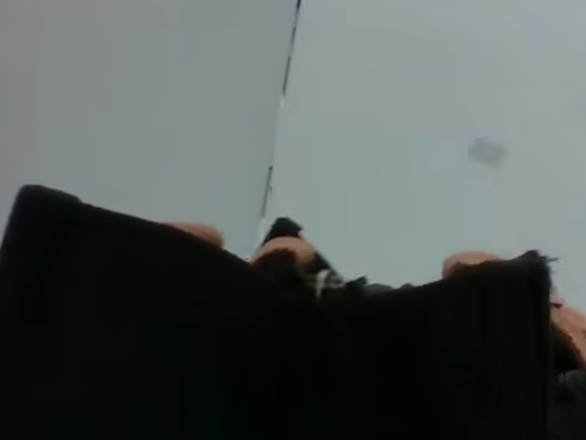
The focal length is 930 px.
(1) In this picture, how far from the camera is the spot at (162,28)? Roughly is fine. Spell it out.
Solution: seven hundred five millimetres
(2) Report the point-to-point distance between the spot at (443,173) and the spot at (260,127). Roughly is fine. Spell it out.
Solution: one hundred seventy-six millimetres
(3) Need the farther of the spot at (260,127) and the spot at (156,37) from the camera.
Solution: the spot at (260,127)
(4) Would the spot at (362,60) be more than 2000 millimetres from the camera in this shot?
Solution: no
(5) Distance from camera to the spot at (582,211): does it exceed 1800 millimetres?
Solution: no
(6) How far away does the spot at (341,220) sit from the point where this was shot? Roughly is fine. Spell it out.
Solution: eight hundred eighty-six millimetres
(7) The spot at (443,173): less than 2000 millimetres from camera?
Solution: yes
